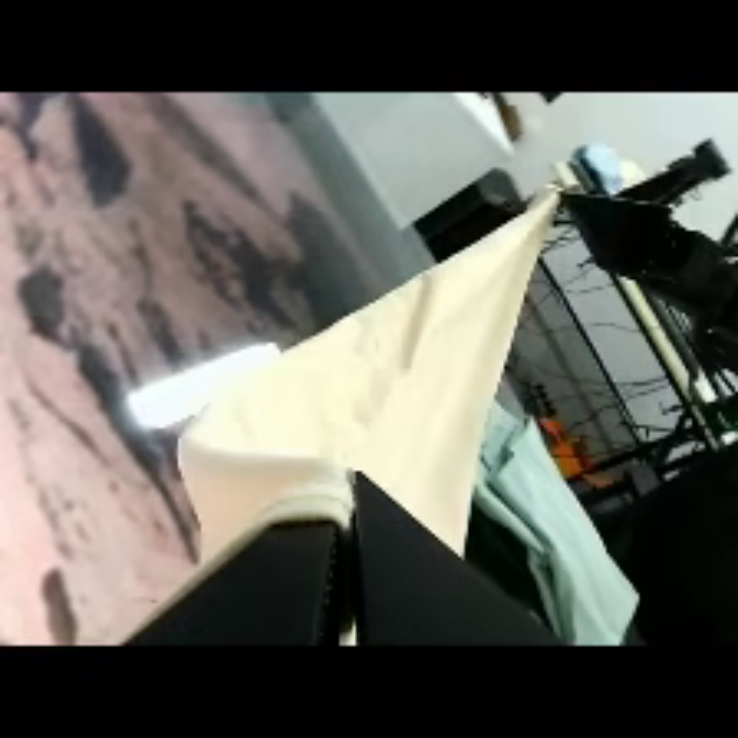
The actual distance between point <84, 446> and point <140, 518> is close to 0.063 meters.
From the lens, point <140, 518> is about 0.543 meters away.
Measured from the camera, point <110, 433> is 0.573 meters away.
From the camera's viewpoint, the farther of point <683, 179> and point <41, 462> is point <683, 179>.
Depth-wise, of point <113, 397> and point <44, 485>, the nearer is point <44, 485>.
